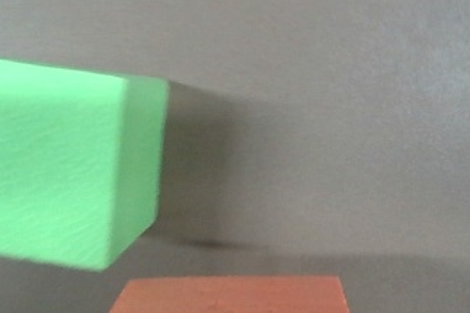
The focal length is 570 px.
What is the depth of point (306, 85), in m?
0.225
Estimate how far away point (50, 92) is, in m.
0.171
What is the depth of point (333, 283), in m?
0.160
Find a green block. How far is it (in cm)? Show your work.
Pixel: (41, 155)
Endpoints: (27, 257), (51, 67)
Apparent span = sqrt((51 - 27)^2 + (257 - 67)^2) = 192 px
Actual span ≈ 6.1 cm
Depth = focal length * actual span / apparent span = 570 * 6.1 / 192 = 18.1 cm
